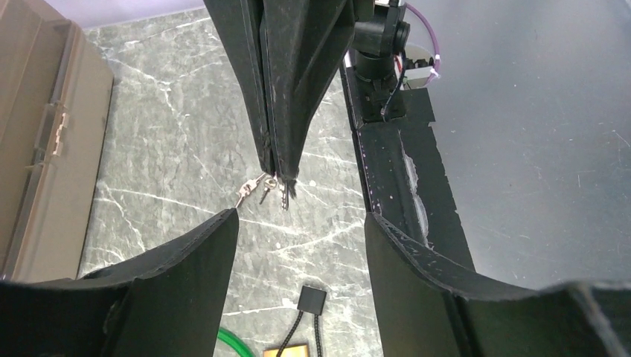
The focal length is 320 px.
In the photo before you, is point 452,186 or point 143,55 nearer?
point 452,186

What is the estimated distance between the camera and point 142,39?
2.141ft

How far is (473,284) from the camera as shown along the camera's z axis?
6.9 centimetres

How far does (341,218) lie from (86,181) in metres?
0.410

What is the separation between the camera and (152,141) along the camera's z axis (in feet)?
1.829

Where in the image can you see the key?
[270, 184]

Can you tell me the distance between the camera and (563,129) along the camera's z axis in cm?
48.3

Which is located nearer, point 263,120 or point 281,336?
point 263,120

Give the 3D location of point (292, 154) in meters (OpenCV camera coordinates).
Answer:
(-0.009, -0.011, 0.135)

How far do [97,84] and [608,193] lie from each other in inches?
32.27

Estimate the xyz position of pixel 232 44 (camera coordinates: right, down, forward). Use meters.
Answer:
(-0.029, -0.048, 0.113)

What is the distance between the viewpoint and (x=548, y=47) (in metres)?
0.538

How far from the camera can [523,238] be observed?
1.416 ft

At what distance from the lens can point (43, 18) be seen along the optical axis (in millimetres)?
481

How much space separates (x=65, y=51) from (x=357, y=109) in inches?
18.57

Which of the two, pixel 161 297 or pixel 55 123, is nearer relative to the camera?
pixel 161 297

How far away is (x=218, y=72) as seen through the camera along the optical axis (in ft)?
1.962

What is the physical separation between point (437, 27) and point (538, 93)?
204 millimetres
